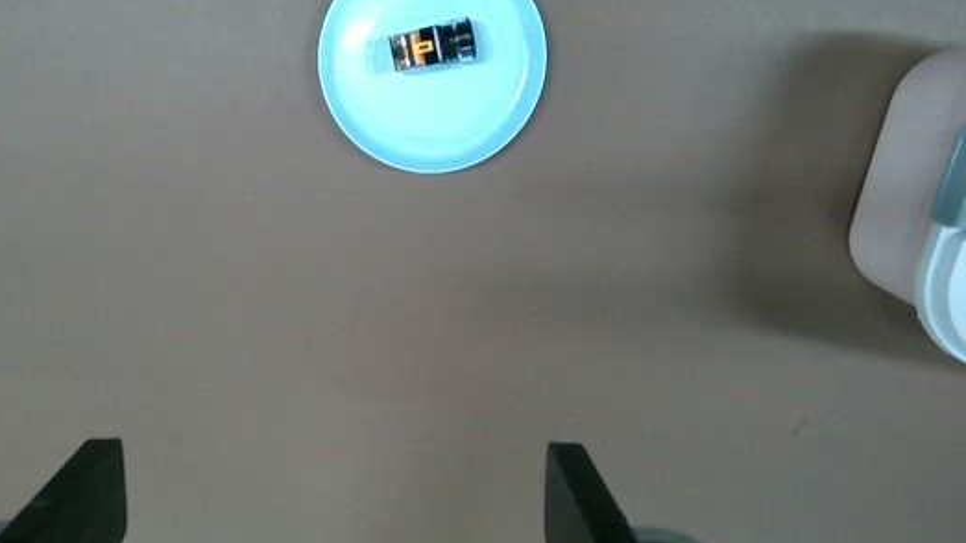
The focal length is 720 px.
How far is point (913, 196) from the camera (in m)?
0.499
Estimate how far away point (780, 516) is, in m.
0.646
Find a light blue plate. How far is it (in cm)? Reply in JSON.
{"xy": [438, 119], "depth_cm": 60.1}
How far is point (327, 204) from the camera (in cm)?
62.8
